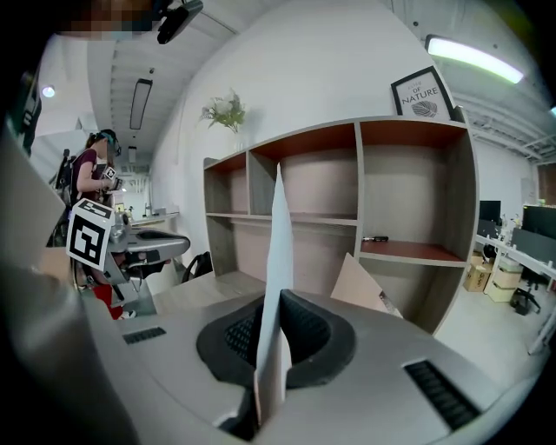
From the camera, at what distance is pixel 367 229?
0.346 metres

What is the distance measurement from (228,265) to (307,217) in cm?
58.2

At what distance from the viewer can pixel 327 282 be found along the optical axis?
0.429 m

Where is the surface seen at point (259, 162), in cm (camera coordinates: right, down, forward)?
(-6.7, -21.2, 41.8)

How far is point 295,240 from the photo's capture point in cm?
47.7

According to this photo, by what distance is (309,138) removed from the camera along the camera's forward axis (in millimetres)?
309

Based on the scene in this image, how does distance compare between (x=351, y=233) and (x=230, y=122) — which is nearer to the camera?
(x=351, y=233)

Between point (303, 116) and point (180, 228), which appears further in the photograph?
point (180, 228)

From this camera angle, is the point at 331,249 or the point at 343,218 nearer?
the point at 343,218

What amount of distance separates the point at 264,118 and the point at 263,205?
0.402 meters

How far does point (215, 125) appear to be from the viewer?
2.253ft

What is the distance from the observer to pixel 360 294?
0.200m

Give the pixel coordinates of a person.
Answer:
[86, 174]

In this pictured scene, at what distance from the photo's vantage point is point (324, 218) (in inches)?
11.27

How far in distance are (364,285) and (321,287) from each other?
0.277 m

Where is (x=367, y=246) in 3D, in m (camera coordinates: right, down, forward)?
(0.213, 0.053, 0.282)

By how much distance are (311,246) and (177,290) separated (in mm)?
636

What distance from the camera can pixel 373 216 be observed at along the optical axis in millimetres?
332

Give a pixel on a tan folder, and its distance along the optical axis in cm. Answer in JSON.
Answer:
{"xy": [360, 287], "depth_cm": 21.0}
